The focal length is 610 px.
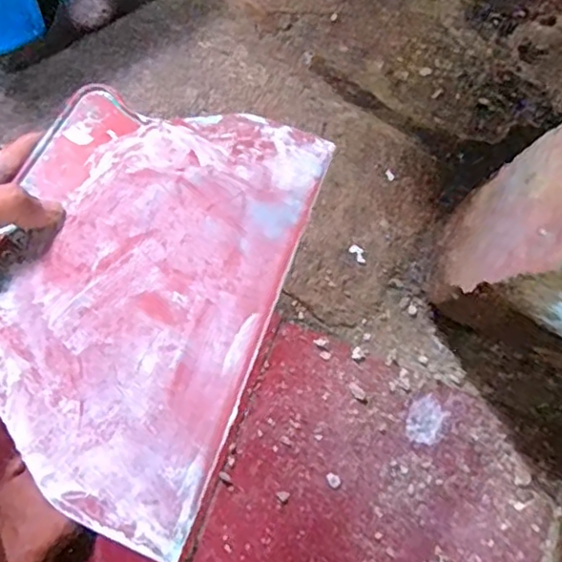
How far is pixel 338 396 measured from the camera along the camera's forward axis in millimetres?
635

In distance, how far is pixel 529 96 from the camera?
0.721 metres

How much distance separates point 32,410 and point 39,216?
8.9 cm

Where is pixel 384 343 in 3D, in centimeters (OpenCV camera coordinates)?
(10.1, 6.1, 64.4)

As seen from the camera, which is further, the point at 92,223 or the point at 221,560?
the point at 221,560

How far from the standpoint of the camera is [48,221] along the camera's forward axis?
280mm

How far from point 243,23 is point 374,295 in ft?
1.138

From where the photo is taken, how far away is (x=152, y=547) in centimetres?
23.1

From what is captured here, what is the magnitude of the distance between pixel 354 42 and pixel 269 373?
398mm

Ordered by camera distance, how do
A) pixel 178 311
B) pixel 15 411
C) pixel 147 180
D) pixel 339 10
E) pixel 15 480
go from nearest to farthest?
pixel 15 411 < pixel 178 311 < pixel 147 180 < pixel 15 480 < pixel 339 10

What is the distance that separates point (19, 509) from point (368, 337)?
370mm

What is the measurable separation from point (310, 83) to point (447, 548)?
0.490 meters

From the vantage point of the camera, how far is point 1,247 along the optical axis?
27.3 centimetres

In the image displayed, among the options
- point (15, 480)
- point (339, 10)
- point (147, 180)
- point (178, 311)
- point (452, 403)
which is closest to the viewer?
point (178, 311)

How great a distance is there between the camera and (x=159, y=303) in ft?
0.899

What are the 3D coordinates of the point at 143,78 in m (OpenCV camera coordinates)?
(-0.156, -0.230, 0.659)

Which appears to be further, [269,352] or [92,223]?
[269,352]

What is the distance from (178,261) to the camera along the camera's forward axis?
28.4cm

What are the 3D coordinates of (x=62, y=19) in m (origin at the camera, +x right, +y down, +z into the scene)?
(-0.250, -0.300, 0.647)

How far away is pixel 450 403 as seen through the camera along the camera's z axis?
64.2cm

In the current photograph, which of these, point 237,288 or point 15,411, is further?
point 237,288

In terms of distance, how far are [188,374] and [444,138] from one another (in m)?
0.528

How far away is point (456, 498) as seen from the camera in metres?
0.631
